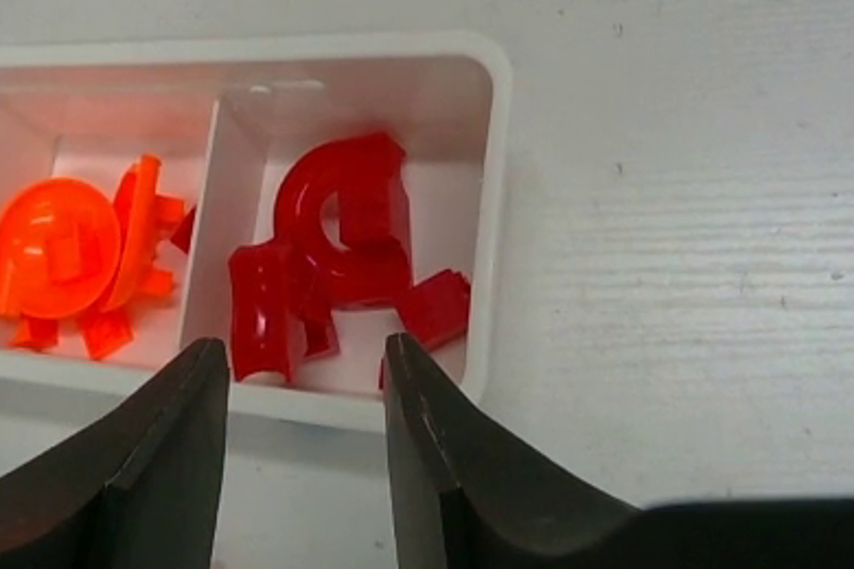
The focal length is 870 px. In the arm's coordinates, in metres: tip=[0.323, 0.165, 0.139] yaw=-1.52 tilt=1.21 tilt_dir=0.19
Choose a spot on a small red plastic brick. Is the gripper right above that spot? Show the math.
Small red plastic brick: at (434, 307)
Going straight down, the gripper lands at: (457, 420)
Offset right in the image ~ 0.000 m
Offset up in the image ~ 0.029 m
Image right, in the arm's axes = (cos(yaw), sin(yaw)) = (cos(-1.52), sin(-1.52)) = (0.051, -0.999)
Image up, in the arm's axes = (-sin(yaw), cos(yaw)) = (0.999, 0.051)
Move = offset right * image right + offset up * image up = 0.000 * (0.051, -0.999) + 0.029 * (0.999, 0.051) = (0.029, 0.001) m
Goal = tip + move = (0.323, 0.165) + (0.029, 0.001) = (0.352, 0.166) m
Distance to move = sqrt(0.029**2 + 0.001**2) = 0.029 m
Lined up (within 0.02 m)? 0.029 >= 0.02, so no
